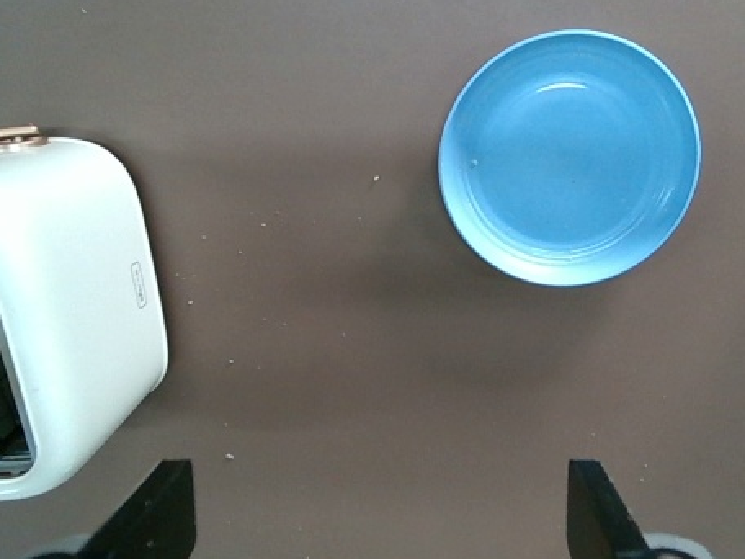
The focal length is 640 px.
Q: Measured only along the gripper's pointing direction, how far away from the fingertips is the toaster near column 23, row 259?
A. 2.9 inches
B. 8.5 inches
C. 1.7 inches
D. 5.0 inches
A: B.
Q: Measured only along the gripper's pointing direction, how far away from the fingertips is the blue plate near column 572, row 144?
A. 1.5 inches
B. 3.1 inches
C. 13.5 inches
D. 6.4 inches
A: C.
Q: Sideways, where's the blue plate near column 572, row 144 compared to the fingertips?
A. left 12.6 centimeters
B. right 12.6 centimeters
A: B.
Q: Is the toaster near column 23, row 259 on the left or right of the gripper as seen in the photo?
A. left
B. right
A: A.
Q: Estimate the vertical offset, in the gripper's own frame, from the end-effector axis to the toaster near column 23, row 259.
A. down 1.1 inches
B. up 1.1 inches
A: B.
